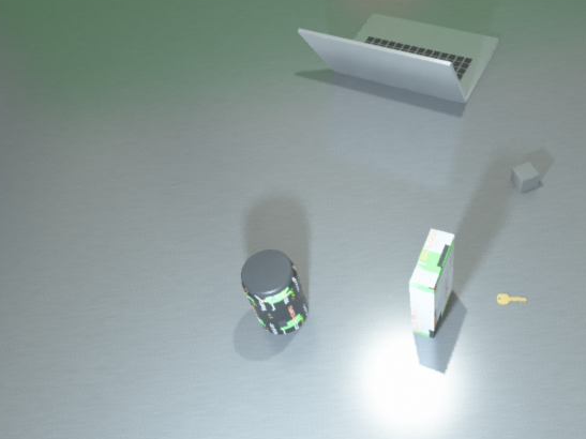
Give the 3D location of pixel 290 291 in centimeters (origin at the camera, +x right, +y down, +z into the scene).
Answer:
(-0.3, 11.4, 94.9)

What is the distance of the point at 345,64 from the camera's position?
133.8 centimetres

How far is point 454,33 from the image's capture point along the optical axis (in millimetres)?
1410

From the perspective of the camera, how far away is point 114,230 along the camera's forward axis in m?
1.250

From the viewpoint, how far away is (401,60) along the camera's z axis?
1.167 m

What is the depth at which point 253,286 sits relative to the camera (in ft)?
3.080

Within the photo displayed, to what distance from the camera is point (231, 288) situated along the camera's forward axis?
1.113 metres

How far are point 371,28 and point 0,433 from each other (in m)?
1.156

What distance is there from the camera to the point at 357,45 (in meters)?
1.179

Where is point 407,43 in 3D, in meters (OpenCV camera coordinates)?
(0.273, -0.420, 1.420)

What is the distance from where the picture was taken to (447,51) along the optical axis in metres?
1.376

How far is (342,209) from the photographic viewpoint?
3.854 feet

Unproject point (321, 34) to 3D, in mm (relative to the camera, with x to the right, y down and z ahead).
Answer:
(59, -372, 1212)

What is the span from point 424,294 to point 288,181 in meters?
0.460

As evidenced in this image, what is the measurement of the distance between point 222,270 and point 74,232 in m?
0.345
